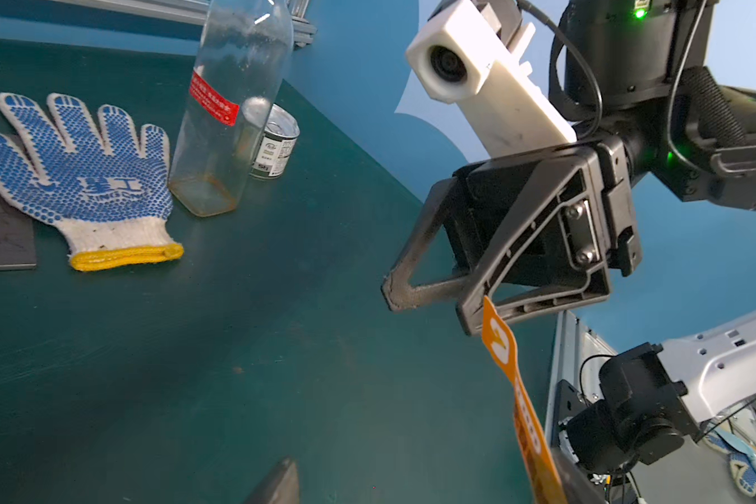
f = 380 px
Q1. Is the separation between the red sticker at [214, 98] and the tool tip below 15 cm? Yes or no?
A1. no

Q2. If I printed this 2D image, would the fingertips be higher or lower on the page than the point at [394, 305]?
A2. lower

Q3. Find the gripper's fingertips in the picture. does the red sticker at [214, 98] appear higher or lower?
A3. higher

